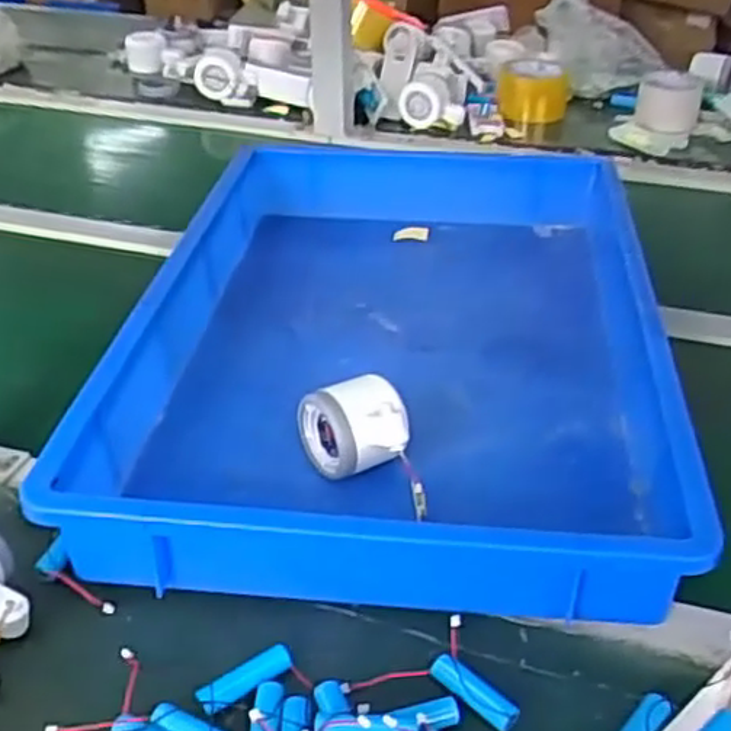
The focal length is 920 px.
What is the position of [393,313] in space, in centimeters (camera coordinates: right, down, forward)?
(2.3, -4.4, 78.1)

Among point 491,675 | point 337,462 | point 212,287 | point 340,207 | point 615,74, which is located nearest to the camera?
point 491,675

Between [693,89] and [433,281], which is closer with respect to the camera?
[433,281]

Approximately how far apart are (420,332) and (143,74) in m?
0.758

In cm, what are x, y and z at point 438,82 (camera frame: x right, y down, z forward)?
(9.2, -35.9, 118.1)

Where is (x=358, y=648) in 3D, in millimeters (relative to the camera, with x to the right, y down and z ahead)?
(-4, 154, 495)

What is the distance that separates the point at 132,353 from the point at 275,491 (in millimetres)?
132

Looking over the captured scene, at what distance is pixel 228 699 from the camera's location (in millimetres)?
456

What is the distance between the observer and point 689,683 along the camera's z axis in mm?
477

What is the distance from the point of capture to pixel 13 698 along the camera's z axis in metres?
0.474

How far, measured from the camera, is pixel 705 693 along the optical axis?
1.545 feet

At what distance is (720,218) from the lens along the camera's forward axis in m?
1.286

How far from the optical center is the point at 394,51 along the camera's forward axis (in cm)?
120.7

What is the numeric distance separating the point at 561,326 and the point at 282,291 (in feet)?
0.825

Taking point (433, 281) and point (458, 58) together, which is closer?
point (433, 281)

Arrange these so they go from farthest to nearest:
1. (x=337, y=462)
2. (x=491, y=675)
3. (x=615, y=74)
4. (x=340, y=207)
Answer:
(x=615, y=74), (x=340, y=207), (x=337, y=462), (x=491, y=675)

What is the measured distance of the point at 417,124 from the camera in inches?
45.79

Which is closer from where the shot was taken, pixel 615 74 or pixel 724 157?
pixel 724 157

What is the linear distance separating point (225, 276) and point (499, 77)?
589 mm

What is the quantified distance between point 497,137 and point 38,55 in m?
0.746

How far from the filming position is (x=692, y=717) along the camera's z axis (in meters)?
0.450

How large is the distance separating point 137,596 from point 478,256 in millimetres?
457

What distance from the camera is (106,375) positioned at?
58.4cm
